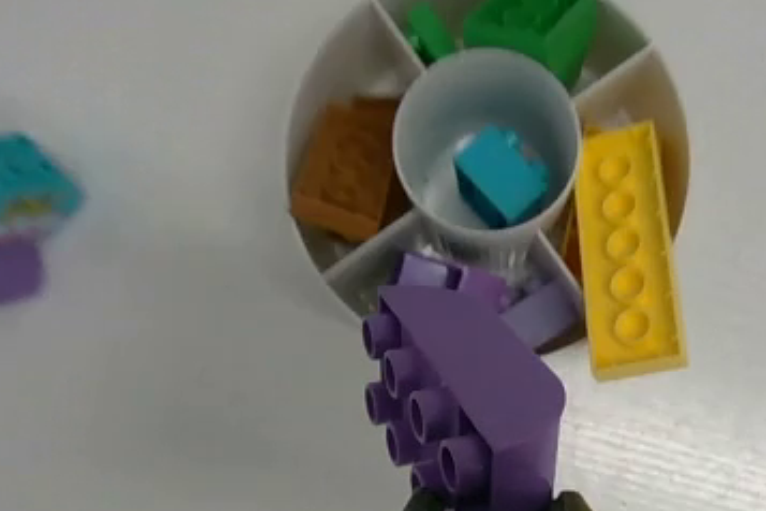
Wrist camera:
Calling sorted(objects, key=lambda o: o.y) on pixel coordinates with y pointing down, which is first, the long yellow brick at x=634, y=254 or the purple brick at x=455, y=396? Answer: the long yellow brick
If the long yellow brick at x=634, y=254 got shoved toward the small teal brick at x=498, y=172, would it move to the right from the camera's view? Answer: no
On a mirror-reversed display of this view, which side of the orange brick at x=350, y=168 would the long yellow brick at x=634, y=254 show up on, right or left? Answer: left
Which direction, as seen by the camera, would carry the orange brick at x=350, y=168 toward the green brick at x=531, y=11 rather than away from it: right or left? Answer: right
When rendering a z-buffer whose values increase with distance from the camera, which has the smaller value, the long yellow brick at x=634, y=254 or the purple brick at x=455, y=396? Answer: the purple brick
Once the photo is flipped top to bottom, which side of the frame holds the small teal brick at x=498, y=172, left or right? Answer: right
